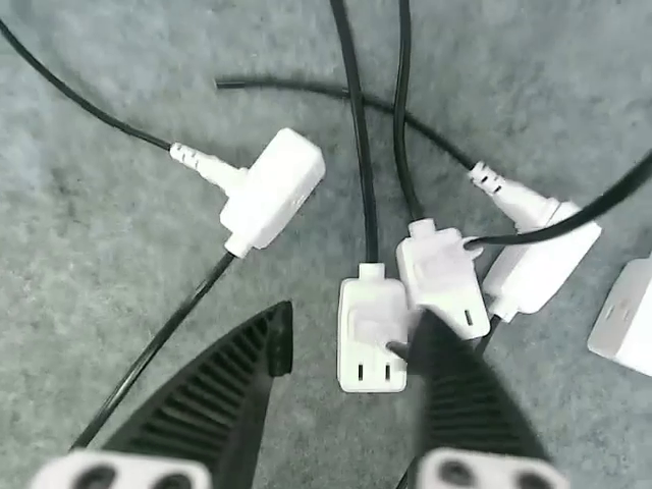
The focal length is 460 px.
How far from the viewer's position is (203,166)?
203mm

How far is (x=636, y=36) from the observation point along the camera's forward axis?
219 millimetres

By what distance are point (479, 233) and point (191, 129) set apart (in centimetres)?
14.6

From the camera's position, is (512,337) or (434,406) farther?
(512,337)

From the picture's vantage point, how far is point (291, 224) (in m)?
0.220

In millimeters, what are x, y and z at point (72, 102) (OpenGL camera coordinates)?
(-116, 64, -218)

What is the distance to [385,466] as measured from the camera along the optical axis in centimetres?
22.4

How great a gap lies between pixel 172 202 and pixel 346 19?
0.118 m

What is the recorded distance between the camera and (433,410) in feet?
0.293

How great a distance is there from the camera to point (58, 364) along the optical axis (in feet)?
0.722

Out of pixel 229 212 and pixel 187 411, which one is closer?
pixel 187 411

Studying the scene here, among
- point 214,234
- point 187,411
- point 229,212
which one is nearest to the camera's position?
point 187,411

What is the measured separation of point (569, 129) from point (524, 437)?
18.1 cm

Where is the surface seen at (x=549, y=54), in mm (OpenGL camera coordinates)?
(108, 87, -219)

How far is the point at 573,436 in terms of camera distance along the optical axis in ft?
0.736

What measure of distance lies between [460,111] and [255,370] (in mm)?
168

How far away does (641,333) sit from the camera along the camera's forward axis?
0.662 ft

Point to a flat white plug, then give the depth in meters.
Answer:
(273, 188), 0.189 meters
